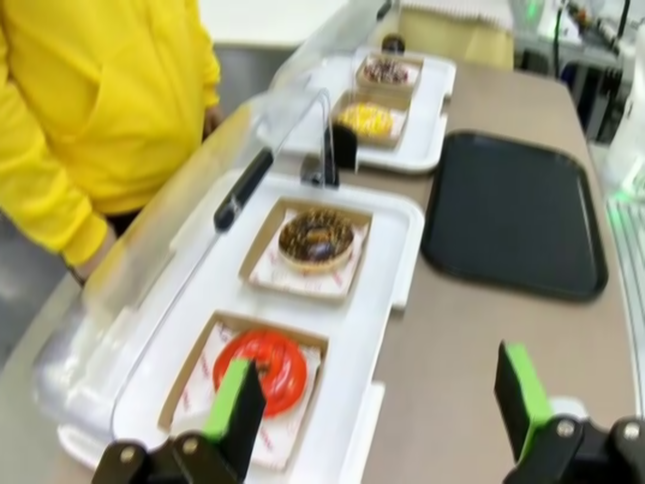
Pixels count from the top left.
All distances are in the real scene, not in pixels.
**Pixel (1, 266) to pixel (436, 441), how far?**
94.1 inches

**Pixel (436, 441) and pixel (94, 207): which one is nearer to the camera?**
pixel (436, 441)

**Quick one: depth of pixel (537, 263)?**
20.9 inches

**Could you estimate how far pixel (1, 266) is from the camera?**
74.7 inches

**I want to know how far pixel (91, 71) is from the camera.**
18.8 inches

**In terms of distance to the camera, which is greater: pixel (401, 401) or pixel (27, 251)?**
pixel (27, 251)

